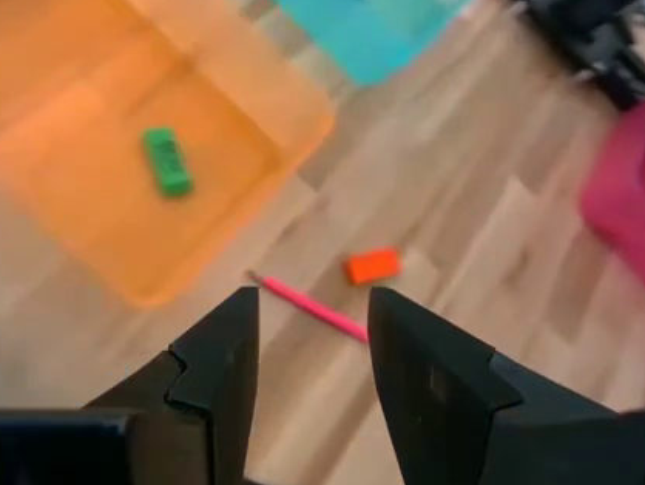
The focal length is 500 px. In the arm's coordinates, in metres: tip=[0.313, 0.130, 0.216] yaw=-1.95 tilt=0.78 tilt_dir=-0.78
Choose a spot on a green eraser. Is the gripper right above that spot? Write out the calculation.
Green eraser: at (172, 173)
Where the gripper would land: (162, 377)
Gap right in the picture ≈ -0.005 m
Gap up in the picture ≈ 0.135 m
Picture right, in the arm's axes = (cos(yaw), sin(yaw)) = (cos(-1.95), sin(-1.95)) = (-0.370, -0.929)
Picture up, in the arm's axes = (-sin(yaw), cos(yaw)) = (0.929, -0.370)
Move = gap right * picture right + gap up * picture up = -0.005 * (-0.370, -0.929) + 0.135 * (0.929, -0.370) = (0.127, -0.045) m
Goal = tip + move = (0.313, 0.130) + (0.127, -0.045) = (0.440, 0.085) m
Length of the move = sqrt(0.127^2 + (-0.045)^2) = 0.135 m
Lined up (within 0.02 m)? 0.135 >= 0.02, so no
